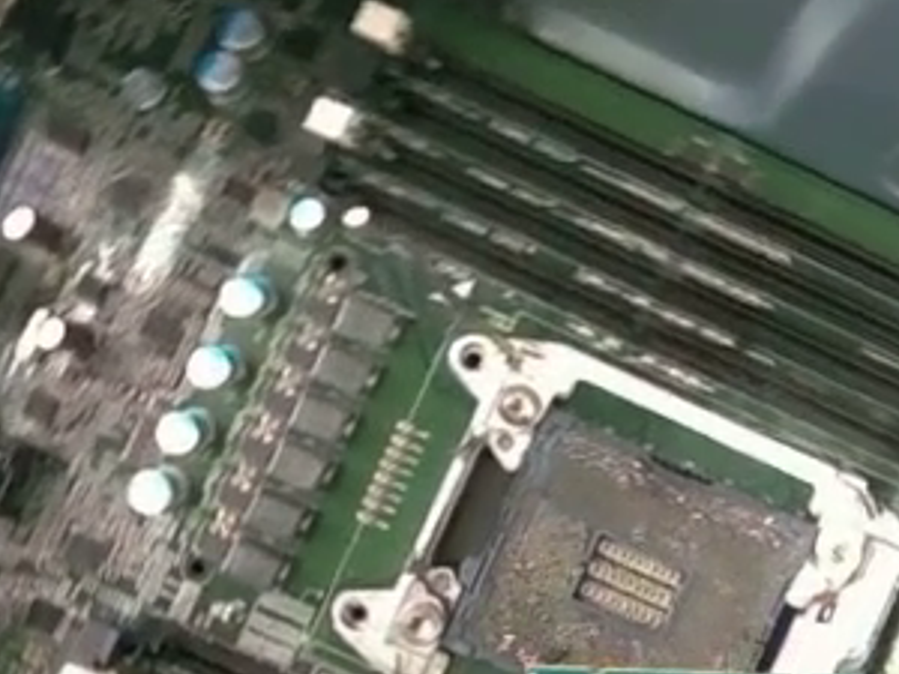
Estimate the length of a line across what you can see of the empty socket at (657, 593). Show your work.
True size ≈ 6.1 cm
Edge pixels: (487, 522), (769, 640)
Size in the image = √((769 − 487)² + (640 − 522)²) = 306 px
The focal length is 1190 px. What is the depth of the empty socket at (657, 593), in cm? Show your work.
Depth = focal length × true size / size in the image = 1190 × 6.1 / 306 = 23.7 cm
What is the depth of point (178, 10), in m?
0.237
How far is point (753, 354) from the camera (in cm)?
24.1
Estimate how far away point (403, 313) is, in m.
0.238
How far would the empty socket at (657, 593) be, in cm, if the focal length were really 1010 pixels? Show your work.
Depth = focal length × true size / size in the image = 1010 × 6.1 / 306 = 20.1 cm
